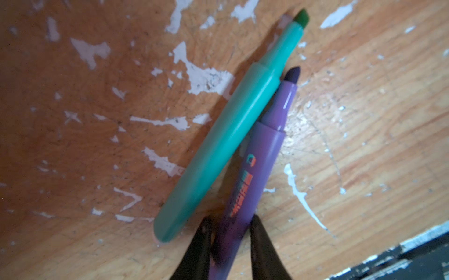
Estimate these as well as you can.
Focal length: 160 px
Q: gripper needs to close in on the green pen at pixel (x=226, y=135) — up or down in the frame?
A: Up.
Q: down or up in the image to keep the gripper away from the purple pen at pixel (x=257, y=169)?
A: Down.
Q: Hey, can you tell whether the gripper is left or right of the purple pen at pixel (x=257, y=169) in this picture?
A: Left.
